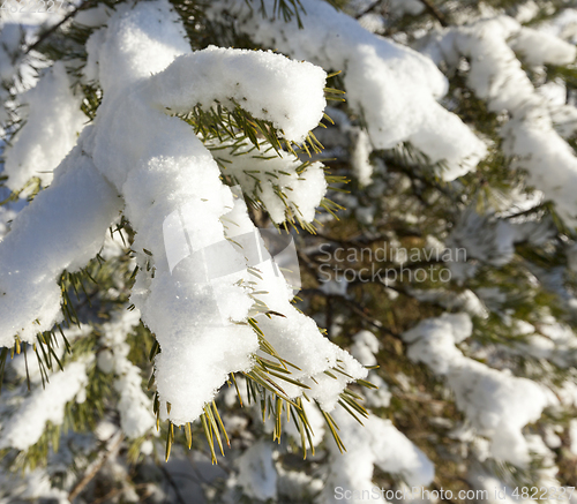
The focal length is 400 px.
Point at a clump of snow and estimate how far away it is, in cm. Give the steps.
Location: (480, 386)
Edges: (420, 323), (529, 460)
Size in pixels = √((529 − 420)² + (460 − 323)²) = 175 px
Actual size ≈ 27.0 cm
Depth = focal length × actual size / size in pixels = 400 × 27.0 / 175 = 61.7 cm
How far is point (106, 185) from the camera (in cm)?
27.3
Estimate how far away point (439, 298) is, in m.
0.695
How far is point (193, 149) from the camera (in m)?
0.254
